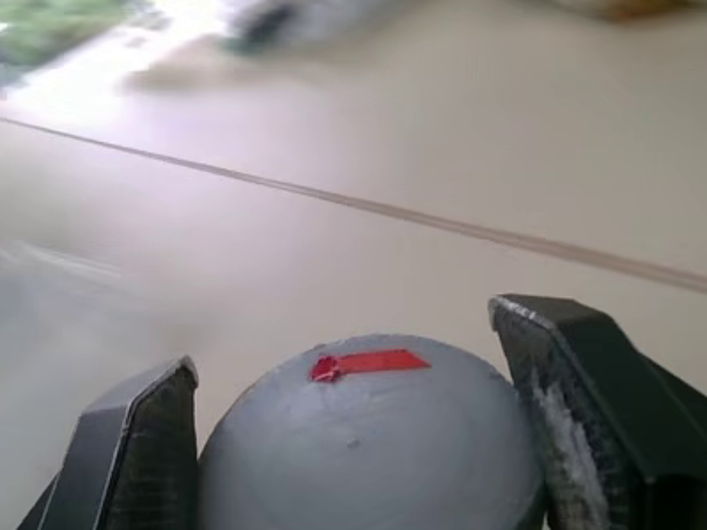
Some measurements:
The point at <656, 282> lies at roughly 23.4 centimetres from the camera.
Of the point at <234, 27> and the point at <456, 245>, the one nearer the lens is the point at <456, 245>.
Of the point at <302, 199> and the point at <121, 525>, the one sitting further away is the point at <302, 199>.
From the look of it, the point at <98, 426> is 7.5 centimetres from the camera.
The point at <98, 426> and the point at <456, 245> sit about 21.0 centimetres from each other.
The range from the camera to the point at <497, 236> is 27.4 centimetres.
